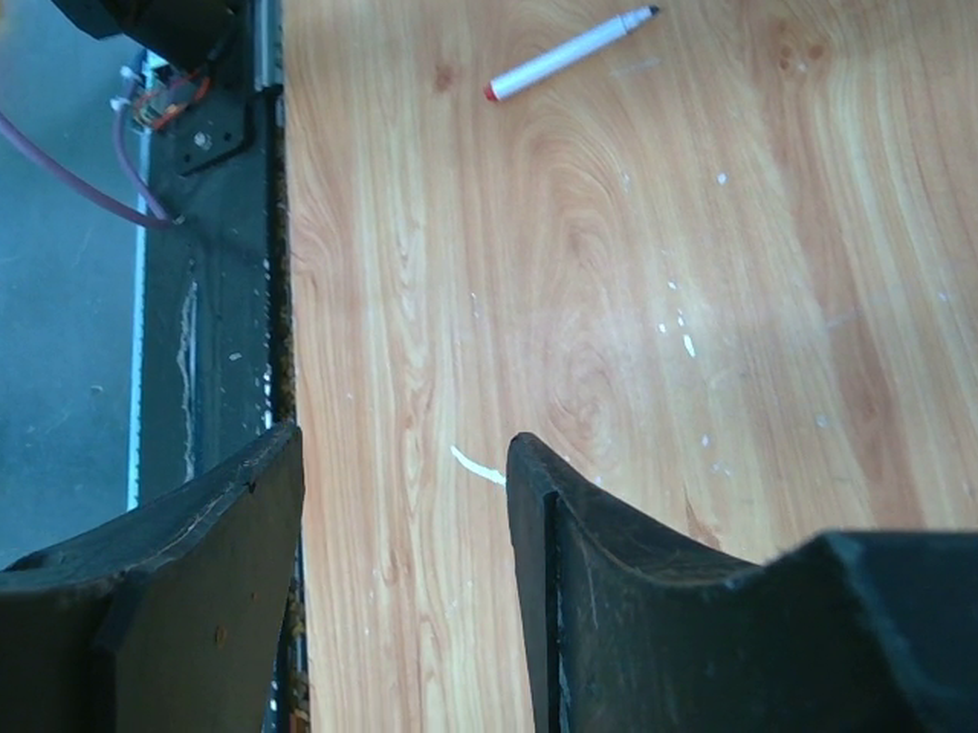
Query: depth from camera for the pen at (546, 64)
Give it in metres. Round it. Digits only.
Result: 0.32
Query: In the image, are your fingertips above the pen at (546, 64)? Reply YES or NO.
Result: NO
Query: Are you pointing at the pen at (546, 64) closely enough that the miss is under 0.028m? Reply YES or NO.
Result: NO
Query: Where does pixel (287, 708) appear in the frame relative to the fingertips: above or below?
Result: below
